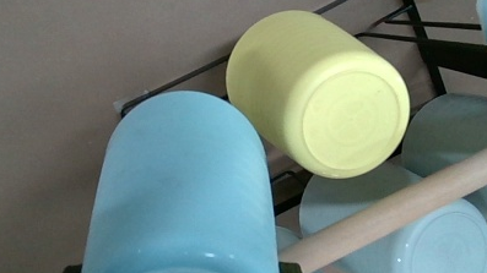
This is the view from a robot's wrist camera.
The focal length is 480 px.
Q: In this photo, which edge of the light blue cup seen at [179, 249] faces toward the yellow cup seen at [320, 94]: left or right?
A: right
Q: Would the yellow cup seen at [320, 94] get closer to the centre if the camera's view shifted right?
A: yes
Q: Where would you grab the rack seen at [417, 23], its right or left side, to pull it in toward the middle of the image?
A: left
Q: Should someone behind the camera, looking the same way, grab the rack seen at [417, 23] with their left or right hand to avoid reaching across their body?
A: right
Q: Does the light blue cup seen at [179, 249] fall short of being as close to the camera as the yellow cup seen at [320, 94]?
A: no
